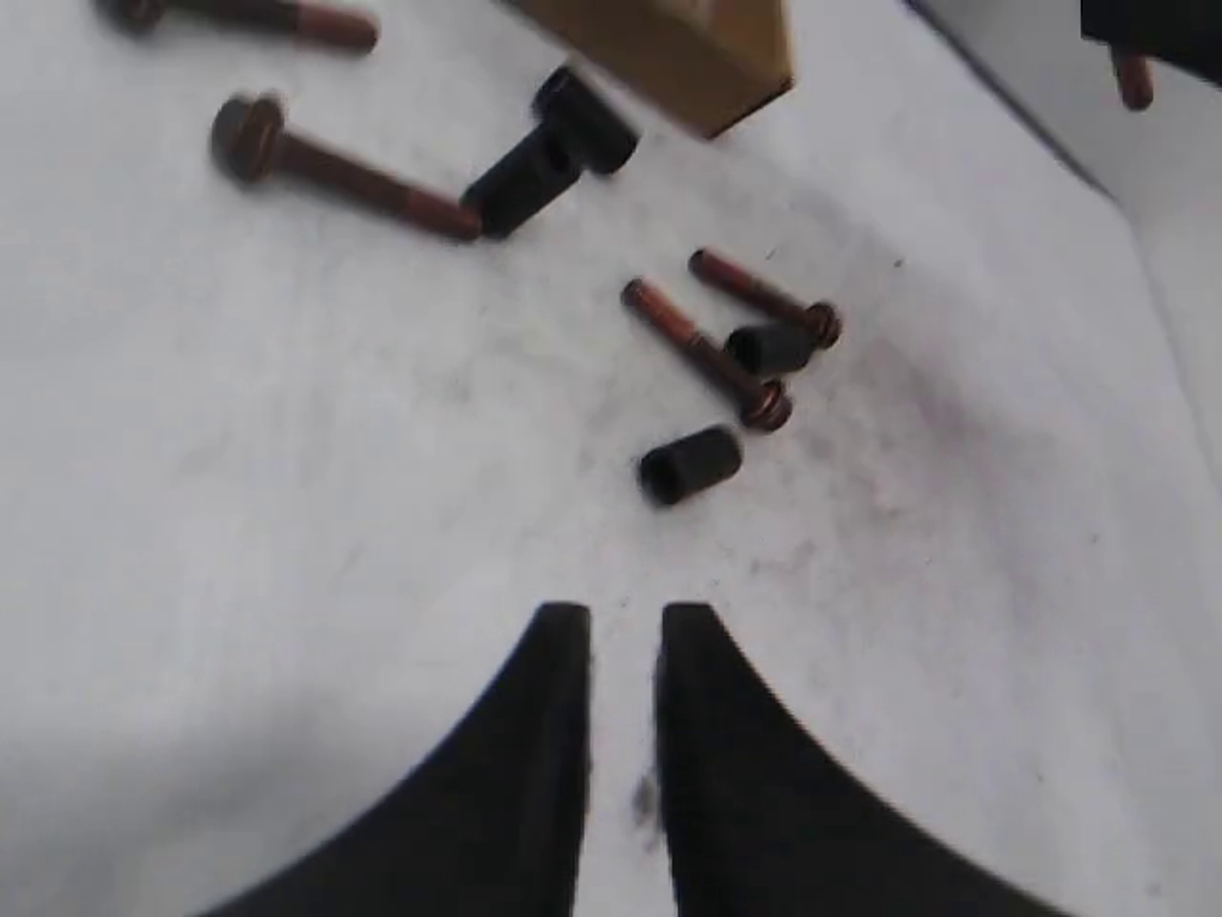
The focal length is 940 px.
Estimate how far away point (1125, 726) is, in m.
0.47
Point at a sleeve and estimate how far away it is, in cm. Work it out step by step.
Location: (692, 465)
Edges: (678, 441), (702, 490)
Apparent size = sqrt((702 - 678)^2 + (490 - 441)^2) = 55 px
Real size: about 1.7 cm
Depth = focal length * real size / apparent size = 940 * 1.7 / 55 = 29.1 cm
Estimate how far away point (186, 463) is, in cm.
19.1
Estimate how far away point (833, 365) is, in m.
0.39
